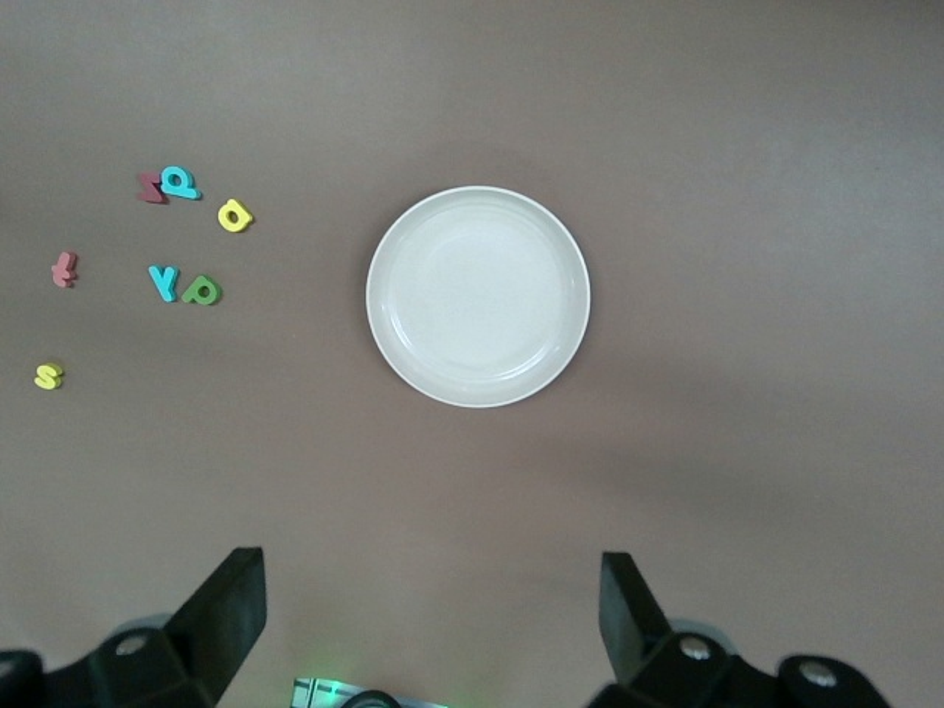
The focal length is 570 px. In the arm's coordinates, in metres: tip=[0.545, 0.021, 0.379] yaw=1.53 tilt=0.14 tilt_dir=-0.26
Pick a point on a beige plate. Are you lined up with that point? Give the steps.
Beige plate: pixel (480, 295)
Going straight down, the gripper lands at: (472, 318)
Offset right in the picture ≈ 0.007 m
Offset up in the picture ≈ 0.021 m
Picture right, in the arm's axes = (cos(yaw), sin(yaw)) = (cos(1.53), sin(1.53)) = (0.041, 0.999)
Picture up, in the arm's axes = (-sin(yaw), cos(yaw)) = (-0.999, 0.041)
Move = offset right × picture right + offset up × picture up = 0.007 × (0.041, 0.999) + 0.021 × (-0.999, 0.041) = (-0.021, 0.008) m
Goal = tip + move = (0.545, 0.021) + (-0.021, 0.008) = (0.524, 0.029) m
Distance to move = √((-0.021)² + 0.008²) = 0.022 m
Lined up (within 0.02 m)? 0.022 ≥ 0.02, so no
